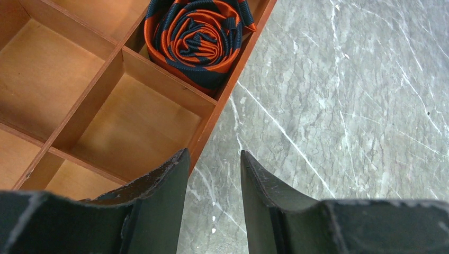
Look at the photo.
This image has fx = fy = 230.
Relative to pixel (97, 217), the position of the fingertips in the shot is higher.
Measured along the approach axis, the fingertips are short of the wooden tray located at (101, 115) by 0.049 m.
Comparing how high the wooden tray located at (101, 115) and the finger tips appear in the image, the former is higher.
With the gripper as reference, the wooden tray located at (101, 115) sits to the left.
